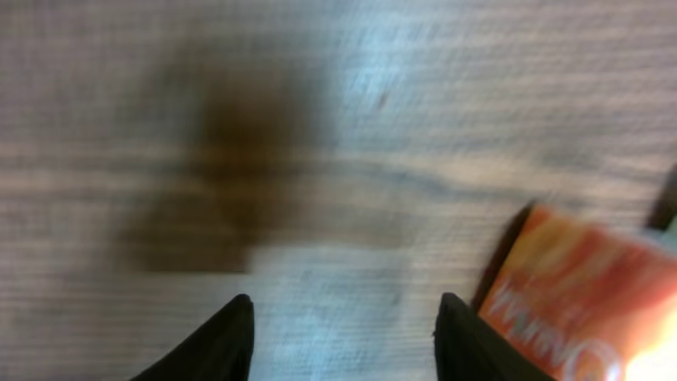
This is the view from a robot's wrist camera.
Verify: the spot at [639, 337] has smaller depth from the camera than the spot at [495, 83]. yep
Verify: the spot at [601, 146] has smaller depth from the camera than the spot at [72, 166]. nope
depth of the spot at [191, 149]
Give it in cm. Just the number. 10.0
Tell me if the spot at [401, 46] is beyond 6 cm from the camera. yep
Where along the depth axis is the spot at [562, 25], counting from the camera? Give it in cm. Just the number. 10.7
